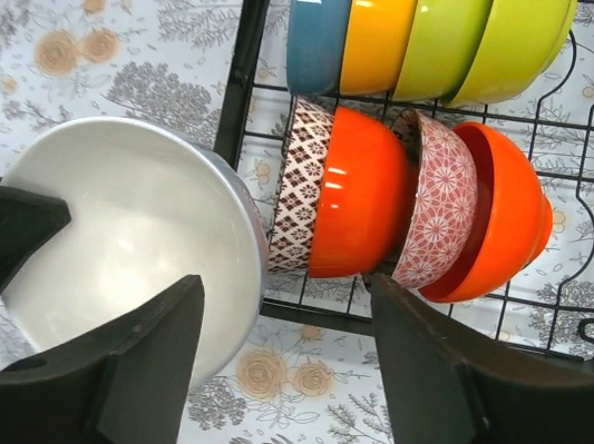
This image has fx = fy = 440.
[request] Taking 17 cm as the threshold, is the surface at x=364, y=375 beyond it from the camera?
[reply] Yes
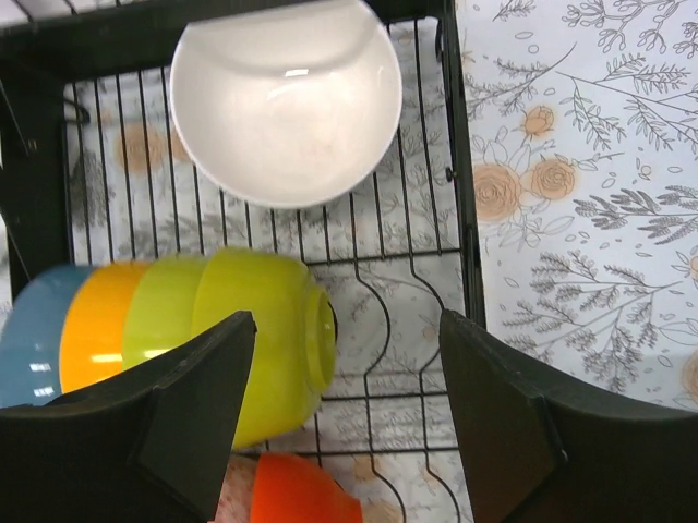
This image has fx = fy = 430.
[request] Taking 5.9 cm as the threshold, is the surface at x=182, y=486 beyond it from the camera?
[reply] Yes
